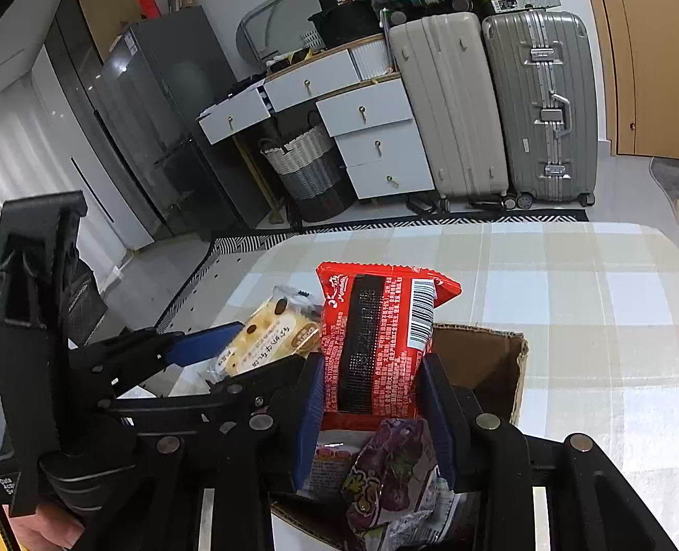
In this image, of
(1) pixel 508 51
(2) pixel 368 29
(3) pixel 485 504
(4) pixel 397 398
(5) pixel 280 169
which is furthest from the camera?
(5) pixel 280 169

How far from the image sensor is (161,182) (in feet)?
6.75

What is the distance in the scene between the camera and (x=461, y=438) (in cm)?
6.8

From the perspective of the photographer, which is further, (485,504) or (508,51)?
(508,51)

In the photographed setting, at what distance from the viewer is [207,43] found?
1511 mm

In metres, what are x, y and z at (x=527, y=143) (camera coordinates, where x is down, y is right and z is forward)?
(-0.529, 0.718, 1.006)

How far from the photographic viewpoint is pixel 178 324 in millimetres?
1693

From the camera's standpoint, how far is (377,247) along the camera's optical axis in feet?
1.71

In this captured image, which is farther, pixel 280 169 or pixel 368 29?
pixel 280 169

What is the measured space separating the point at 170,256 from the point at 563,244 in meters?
2.79

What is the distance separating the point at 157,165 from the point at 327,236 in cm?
199.3

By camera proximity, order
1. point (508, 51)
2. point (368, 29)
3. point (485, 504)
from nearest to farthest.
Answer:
point (485, 504)
point (508, 51)
point (368, 29)

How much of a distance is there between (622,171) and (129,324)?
335.5 centimetres

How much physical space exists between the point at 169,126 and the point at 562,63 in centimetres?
204.0

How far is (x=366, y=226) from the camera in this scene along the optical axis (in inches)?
62.01

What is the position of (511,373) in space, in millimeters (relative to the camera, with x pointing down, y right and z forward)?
(77, 134, 216)

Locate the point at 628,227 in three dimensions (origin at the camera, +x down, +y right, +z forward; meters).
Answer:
(-0.078, 0.424, 0.323)

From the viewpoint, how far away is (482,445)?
6.5cm

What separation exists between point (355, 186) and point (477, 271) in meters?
1.25

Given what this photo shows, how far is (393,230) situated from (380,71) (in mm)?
912

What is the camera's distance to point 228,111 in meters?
1.40

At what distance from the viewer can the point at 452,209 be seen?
1.39m

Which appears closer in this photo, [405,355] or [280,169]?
[405,355]
